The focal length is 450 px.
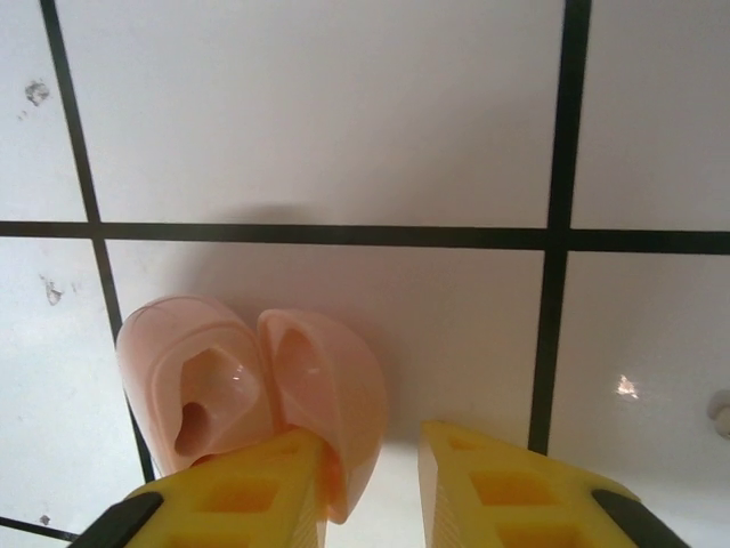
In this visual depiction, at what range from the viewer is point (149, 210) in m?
0.099

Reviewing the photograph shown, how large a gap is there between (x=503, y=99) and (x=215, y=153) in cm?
5.6

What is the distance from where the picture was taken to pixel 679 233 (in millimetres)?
73

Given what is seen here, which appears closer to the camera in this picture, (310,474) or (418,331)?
(310,474)

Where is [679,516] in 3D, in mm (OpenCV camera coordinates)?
(62, 47, 88)

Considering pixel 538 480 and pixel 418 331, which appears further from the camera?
pixel 418 331

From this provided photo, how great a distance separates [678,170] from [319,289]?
0.217 feet

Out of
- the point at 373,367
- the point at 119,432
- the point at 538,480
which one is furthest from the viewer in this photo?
the point at 119,432

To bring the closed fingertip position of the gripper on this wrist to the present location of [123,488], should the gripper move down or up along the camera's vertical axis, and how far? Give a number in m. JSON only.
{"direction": "down", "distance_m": 0.026}

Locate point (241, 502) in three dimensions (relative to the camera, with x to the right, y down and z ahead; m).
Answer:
(-0.020, 0.035, 0.071)

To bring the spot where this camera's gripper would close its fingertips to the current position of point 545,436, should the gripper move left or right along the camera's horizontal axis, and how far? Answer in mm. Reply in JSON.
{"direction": "right", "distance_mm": 34}

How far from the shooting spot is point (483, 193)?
0.079m

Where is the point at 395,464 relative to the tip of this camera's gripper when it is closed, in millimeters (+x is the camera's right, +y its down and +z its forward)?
(5, 8, 9)

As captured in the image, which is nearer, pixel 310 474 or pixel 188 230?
pixel 310 474

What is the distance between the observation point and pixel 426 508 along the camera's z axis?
0.085 meters

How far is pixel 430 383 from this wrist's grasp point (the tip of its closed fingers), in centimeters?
1.7

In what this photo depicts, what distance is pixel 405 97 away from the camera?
0.256ft

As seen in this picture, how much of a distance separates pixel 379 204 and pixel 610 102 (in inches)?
1.63

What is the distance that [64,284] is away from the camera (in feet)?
0.366

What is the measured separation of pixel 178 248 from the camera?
9.9 cm

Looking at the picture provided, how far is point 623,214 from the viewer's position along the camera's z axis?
0.245 feet

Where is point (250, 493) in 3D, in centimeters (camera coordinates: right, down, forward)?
(-1.8, 3.4, 7.1)

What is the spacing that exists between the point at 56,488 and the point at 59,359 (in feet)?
0.157

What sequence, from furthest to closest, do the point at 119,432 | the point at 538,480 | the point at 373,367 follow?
the point at 119,432 → the point at 373,367 → the point at 538,480

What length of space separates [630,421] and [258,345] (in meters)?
0.072

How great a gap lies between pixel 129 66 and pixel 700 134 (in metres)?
0.103

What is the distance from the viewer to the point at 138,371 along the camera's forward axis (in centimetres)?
7.4
